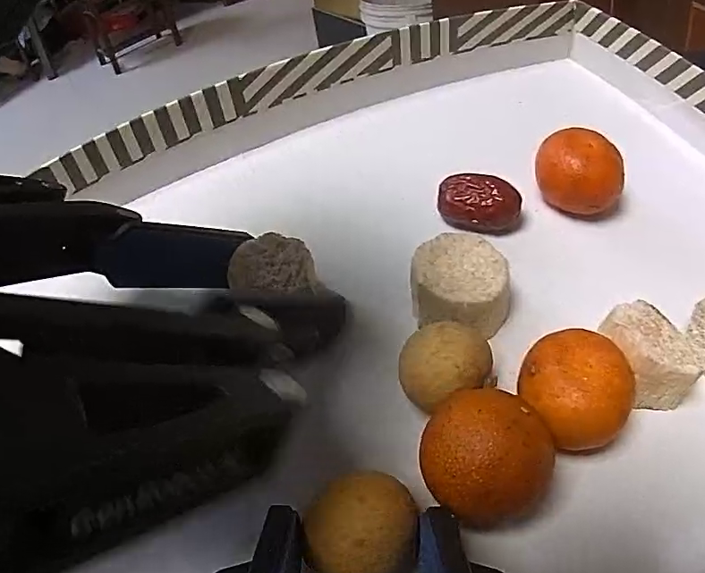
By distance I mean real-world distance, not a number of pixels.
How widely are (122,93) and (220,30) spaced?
721mm

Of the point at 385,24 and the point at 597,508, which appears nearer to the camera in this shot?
the point at 597,508

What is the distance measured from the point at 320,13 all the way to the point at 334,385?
2.333m

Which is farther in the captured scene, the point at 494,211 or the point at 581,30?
the point at 581,30

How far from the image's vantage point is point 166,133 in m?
0.201

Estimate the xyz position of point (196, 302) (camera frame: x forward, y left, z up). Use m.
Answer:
(0.181, 0.053, -0.005)

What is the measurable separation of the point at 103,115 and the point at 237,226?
2398 millimetres

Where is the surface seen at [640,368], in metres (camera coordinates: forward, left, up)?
(0.130, -0.076, -0.019)

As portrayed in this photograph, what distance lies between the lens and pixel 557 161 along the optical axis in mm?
174

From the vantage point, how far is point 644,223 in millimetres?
183

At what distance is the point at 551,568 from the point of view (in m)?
0.112

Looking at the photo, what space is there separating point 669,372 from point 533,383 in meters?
0.041

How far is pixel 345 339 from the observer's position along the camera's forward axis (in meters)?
0.162

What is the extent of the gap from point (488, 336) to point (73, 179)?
0.163 m

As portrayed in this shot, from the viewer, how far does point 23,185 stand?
135 mm

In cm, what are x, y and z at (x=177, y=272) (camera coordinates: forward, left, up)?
(16.3, 5.3, 0.5)

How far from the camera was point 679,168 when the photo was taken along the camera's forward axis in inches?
7.97

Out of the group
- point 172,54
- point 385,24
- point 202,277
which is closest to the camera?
point 202,277

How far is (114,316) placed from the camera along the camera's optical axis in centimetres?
8.9

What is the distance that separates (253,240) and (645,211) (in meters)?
0.143

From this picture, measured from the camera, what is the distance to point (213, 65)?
92.68 inches

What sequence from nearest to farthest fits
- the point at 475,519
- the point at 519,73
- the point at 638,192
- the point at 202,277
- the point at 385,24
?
the point at 475,519 → the point at 202,277 → the point at 638,192 → the point at 519,73 → the point at 385,24
